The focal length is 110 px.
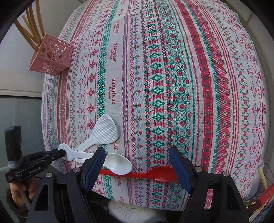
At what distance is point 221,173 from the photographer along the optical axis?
4.18 inches

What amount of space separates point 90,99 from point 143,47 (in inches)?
4.90

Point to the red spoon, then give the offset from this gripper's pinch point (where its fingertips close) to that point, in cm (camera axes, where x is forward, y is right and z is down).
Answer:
(157, 173), offset (0.4, 2.7, 3.8)

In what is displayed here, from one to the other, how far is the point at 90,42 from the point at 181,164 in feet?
0.89

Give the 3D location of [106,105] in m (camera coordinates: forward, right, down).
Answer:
(0.161, -0.050, -0.024)

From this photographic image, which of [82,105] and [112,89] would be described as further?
[82,105]

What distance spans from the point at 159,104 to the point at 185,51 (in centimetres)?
8.7

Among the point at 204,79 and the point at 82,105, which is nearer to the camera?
the point at 204,79

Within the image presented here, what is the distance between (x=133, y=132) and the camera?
0.15m

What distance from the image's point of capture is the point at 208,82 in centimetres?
11.0

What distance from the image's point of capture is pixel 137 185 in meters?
0.15

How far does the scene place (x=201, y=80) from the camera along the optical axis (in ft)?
0.37

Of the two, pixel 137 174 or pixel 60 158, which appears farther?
pixel 60 158

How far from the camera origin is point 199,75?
0.11m

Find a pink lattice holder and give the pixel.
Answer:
(52,56)

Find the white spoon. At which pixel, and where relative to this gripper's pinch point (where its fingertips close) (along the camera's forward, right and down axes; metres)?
(119,165), offset (0.021, -0.028, 0.033)

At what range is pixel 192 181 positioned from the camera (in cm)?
6.1

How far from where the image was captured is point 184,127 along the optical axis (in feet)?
0.41

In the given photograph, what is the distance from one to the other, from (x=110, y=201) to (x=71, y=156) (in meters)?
0.35

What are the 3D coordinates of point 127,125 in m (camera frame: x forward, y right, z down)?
(0.151, -0.014, 0.008)
